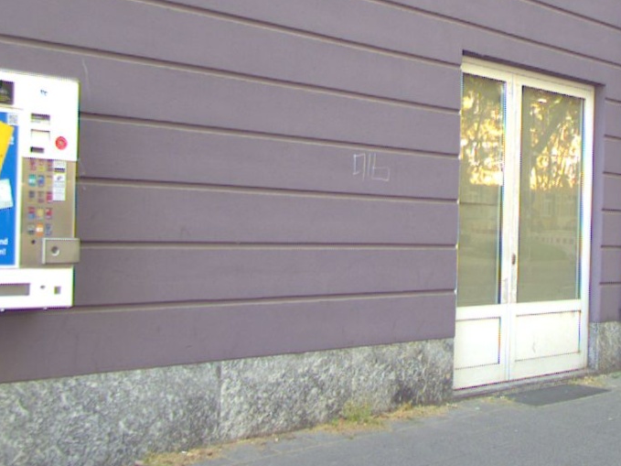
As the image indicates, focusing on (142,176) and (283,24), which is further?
(283,24)

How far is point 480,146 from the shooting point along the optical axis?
692 centimetres

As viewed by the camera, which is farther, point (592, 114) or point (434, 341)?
point (592, 114)

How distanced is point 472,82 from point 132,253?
3.18 metres

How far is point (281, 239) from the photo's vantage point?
215 inches

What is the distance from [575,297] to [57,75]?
505cm

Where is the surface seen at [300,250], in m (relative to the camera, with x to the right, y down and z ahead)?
(-0.05, 0.10, 5.56)

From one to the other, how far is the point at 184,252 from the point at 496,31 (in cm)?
309

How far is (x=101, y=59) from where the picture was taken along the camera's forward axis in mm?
4665

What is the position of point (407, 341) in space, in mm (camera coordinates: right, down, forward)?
(668, 716, 6168)

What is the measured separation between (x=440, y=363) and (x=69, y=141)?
10.6 ft

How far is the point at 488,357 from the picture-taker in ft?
22.9

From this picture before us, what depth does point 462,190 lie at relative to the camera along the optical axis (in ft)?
22.1

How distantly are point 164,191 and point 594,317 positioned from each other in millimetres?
4515

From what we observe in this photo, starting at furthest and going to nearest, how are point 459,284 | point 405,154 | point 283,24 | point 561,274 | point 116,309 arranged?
1. point 561,274
2. point 459,284
3. point 405,154
4. point 283,24
5. point 116,309

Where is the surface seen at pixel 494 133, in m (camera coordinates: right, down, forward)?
(1.45, -0.75, 7.05)

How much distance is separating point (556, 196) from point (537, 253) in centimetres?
53

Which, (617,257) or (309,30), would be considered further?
(617,257)

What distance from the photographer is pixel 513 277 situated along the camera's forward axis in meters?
7.14

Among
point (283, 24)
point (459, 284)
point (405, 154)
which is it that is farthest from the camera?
point (459, 284)

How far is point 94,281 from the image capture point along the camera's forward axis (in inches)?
183

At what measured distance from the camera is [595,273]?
310 inches

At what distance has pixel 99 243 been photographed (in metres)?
4.69
